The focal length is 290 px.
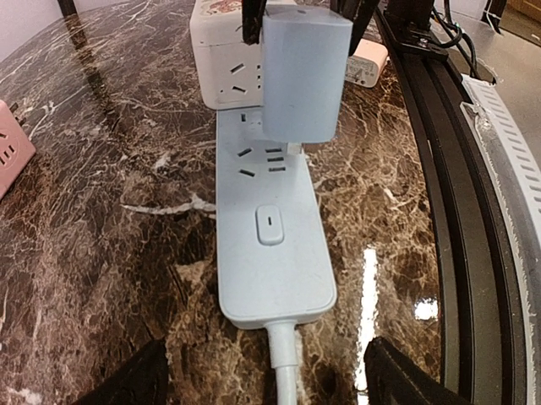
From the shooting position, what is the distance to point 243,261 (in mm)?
108

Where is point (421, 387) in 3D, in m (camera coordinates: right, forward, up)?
(0.042, 0.058, -0.048)

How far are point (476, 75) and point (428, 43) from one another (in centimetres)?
7.0

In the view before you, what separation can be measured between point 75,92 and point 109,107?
2.93 inches

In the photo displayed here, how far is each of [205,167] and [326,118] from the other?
99 millimetres

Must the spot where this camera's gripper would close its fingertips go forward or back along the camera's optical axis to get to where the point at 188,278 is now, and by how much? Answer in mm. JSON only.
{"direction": "forward", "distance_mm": 41}

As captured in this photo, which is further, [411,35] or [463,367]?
[411,35]

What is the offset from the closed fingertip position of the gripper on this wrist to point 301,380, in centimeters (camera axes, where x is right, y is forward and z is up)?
(1.3, 1.3, -2.0)

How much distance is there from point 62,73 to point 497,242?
0.46 metres

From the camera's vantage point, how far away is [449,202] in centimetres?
15.6

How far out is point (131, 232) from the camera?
148mm

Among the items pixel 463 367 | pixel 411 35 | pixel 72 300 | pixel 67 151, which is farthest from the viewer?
pixel 411 35

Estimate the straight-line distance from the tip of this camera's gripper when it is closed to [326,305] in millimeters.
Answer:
27

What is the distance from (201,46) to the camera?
0.13m

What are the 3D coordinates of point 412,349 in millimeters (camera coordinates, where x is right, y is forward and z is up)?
(68, 109, -67)

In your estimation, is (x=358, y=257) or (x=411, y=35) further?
(x=411, y=35)

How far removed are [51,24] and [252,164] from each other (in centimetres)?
71.5

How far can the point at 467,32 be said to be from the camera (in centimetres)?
34.1

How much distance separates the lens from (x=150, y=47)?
0.29 m

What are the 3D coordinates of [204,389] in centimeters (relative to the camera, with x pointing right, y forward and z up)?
(-2.5, 10.4, -7.8)

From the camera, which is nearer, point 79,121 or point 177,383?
point 177,383

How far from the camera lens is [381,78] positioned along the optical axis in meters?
0.23

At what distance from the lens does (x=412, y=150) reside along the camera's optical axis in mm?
180

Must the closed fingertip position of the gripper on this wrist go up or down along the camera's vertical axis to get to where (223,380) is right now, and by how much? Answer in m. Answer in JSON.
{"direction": "down", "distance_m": 0.021}

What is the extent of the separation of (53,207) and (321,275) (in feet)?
0.57

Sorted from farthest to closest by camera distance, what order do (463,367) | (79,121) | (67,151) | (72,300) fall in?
(79,121)
(67,151)
(72,300)
(463,367)

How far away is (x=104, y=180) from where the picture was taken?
0.17 m
